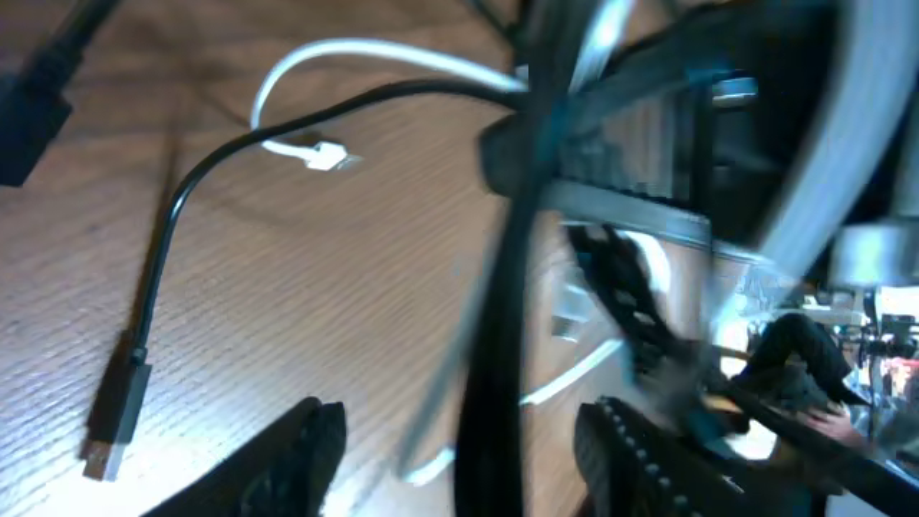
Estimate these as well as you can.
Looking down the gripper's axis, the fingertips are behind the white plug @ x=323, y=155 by 16 cm.
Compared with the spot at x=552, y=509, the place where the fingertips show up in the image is higher.
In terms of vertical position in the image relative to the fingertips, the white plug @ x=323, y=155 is further up.
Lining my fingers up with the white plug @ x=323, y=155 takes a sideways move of 7 cm to the left.
